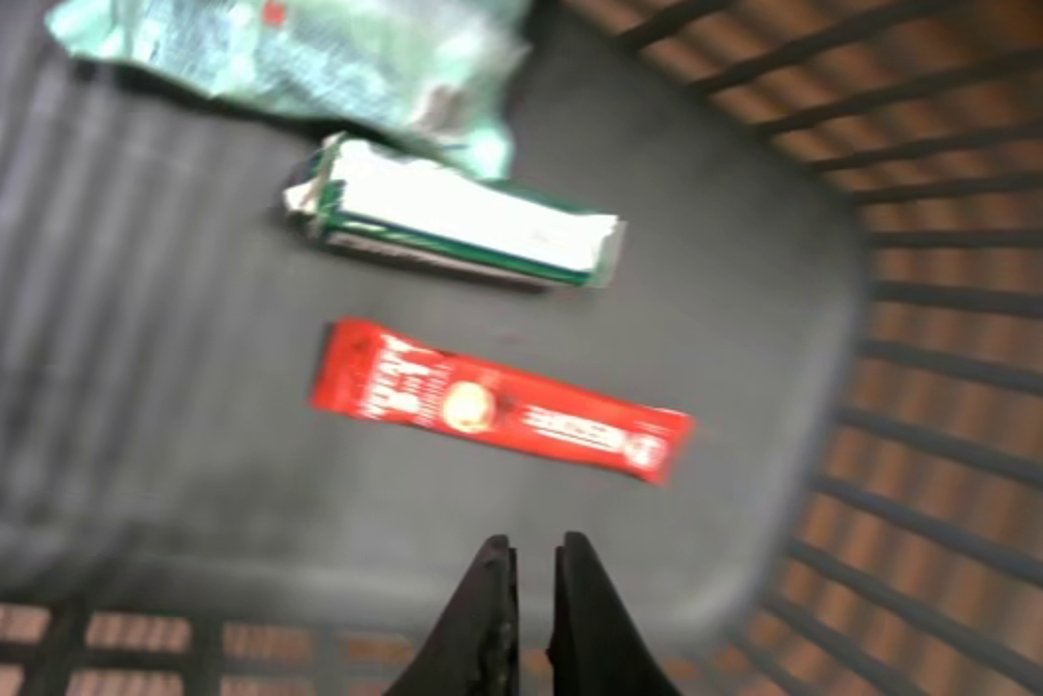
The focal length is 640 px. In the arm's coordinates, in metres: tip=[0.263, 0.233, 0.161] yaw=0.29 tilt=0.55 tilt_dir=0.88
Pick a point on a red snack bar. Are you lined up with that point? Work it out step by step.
Red snack bar: at (391, 381)
Spot straight below the gripper: (353, 384)
Error right in the picture ≈ 0.012 m
Error up in the picture ≈ 0.001 m
Picture right, in the arm's axes = (cos(yaw), sin(yaw)) = (cos(0.29), sin(0.29)) = (0.958, 0.286)
Picture up, in the arm's axes = (-sin(yaw), cos(yaw)) = (-0.286, 0.958)
Move = error right · picture right + error up · picture up = 0.012 · (0.958, 0.286) + 0.001 · (-0.286, 0.958) = (0.011, 0.004) m
Target = tip + move = (0.263, 0.233) + (0.011, 0.004) = (0.274, 0.237) m
Length of the move = √(0.011² + 0.004²) = 0.012 m
Lined up (within 0.02 m)? 0.012 < 0.02, so yes
